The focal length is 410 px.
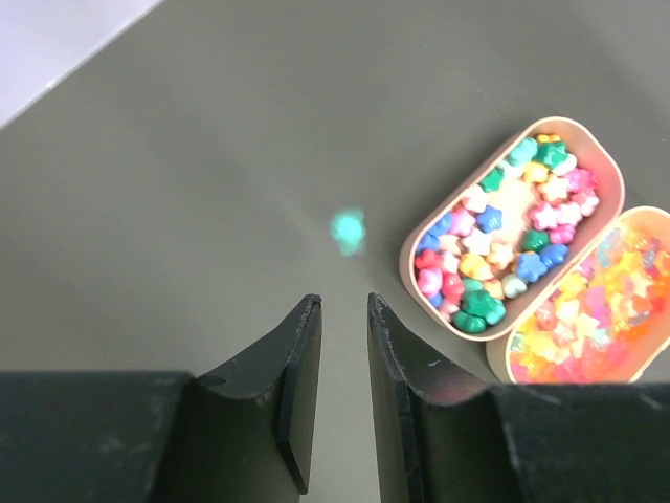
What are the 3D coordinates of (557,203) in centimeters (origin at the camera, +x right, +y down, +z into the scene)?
(18.8, -4.2, 35.3)

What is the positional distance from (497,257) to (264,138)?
21.4 centimetres

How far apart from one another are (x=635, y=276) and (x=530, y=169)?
128 mm

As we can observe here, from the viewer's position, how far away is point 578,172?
34.0 cm

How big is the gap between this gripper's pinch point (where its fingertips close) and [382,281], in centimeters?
19.6

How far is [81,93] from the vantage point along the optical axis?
319 millimetres

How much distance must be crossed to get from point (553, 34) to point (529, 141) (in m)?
0.126

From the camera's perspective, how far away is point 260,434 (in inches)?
2.03

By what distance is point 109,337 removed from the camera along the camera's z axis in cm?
31.6

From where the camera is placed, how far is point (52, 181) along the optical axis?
0.315 metres

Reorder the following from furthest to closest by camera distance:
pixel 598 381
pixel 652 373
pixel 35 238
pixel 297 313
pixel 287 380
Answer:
pixel 652 373 > pixel 598 381 > pixel 35 238 > pixel 297 313 > pixel 287 380

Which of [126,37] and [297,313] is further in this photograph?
[126,37]

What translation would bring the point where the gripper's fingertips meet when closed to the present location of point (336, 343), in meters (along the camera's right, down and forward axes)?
(-0.004, 0.055, 0.187)

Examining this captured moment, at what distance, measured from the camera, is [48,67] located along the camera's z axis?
30.2 cm

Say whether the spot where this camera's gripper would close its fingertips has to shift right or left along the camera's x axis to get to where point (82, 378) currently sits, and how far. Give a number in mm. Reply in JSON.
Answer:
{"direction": "left", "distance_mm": 23}

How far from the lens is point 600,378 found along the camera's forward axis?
0.336 meters

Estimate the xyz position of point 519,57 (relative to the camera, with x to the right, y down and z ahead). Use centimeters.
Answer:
(16.0, -17.4, 36.1)

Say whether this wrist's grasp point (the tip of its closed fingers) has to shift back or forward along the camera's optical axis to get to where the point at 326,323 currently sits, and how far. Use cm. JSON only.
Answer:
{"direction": "forward", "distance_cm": 18.6}

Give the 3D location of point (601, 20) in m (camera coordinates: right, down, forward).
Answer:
(0.239, -0.212, 0.371)

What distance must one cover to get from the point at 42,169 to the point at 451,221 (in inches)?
12.73

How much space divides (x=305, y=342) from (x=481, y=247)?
0.269 m

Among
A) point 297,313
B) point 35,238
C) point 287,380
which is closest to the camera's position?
point 287,380

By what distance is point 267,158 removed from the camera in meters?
0.334

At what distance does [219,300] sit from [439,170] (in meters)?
0.212

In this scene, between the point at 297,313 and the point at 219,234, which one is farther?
the point at 219,234

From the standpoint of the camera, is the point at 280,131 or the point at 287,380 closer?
the point at 287,380

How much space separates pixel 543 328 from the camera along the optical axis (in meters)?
0.337
